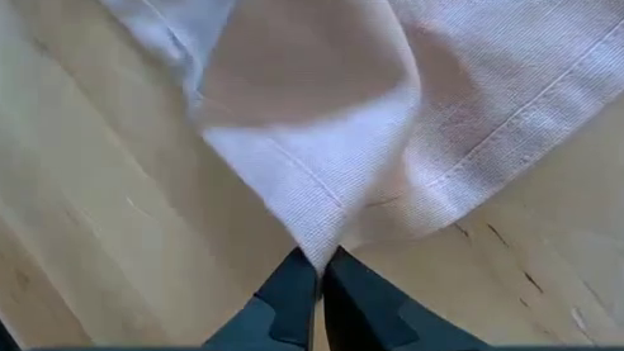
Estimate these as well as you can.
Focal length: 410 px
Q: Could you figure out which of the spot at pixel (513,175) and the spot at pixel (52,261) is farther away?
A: spot at pixel (52,261)
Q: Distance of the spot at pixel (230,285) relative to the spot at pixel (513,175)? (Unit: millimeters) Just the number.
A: 105
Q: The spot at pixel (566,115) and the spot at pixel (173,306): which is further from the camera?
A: spot at pixel (173,306)
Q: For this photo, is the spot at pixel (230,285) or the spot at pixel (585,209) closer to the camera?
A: spot at pixel (585,209)
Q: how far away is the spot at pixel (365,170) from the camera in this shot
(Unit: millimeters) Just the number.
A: 117
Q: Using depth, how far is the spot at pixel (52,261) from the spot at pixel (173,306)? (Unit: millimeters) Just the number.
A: 70
